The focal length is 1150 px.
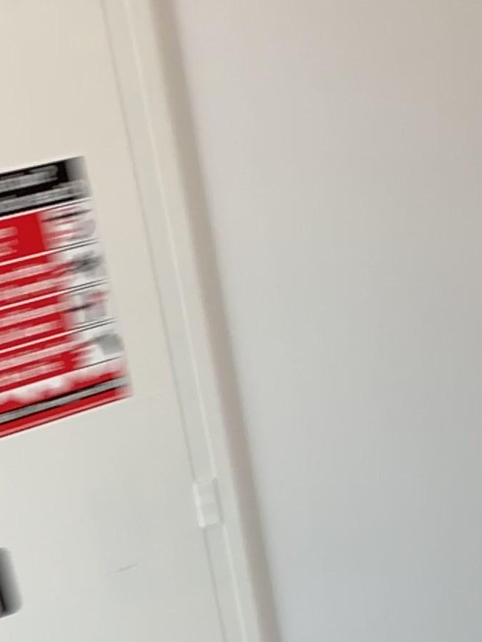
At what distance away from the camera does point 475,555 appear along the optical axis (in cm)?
171

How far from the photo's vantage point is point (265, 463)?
150 centimetres

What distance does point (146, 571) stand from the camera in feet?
4.71

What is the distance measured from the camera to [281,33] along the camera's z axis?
138 centimetres

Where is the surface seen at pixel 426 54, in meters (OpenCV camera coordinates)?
(0.24, -0.34, 1.48)

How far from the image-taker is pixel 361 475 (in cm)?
158

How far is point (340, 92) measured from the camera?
1432 millimetres

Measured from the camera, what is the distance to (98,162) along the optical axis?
129 cm

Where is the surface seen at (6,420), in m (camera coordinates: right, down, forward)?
(-0.26, 0.11, 1.30)

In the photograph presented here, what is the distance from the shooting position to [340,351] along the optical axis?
1515mm

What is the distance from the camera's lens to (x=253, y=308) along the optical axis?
56.7 inches

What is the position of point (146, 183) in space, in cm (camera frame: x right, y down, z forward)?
(-11, -15, 133)
